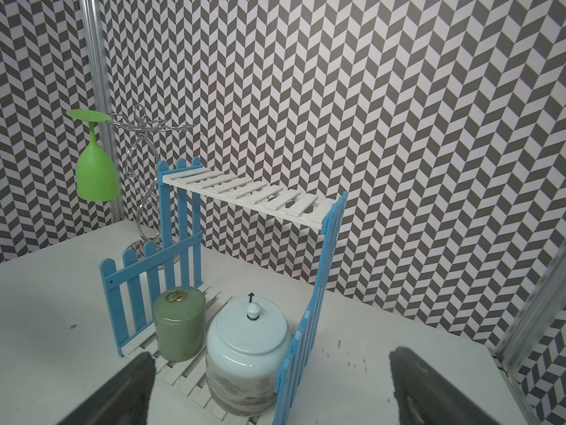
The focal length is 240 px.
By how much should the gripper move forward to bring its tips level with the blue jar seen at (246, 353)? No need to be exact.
Around 13 centimetres

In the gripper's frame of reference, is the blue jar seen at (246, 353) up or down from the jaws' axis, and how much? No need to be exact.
18 centimetres down

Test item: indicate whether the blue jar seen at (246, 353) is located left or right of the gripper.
Left

